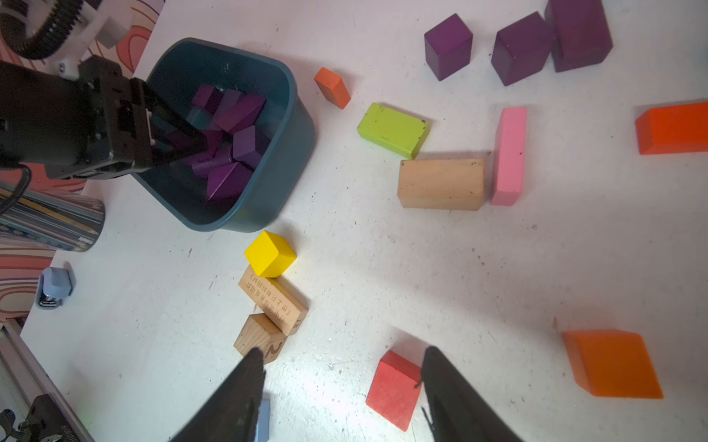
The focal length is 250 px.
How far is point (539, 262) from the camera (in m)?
0.178
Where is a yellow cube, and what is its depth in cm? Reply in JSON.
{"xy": [271, 255], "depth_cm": 22.9}
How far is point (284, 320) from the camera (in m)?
0.226
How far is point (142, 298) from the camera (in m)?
0.326
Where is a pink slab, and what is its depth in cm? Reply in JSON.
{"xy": [507, 188], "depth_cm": 17.2}
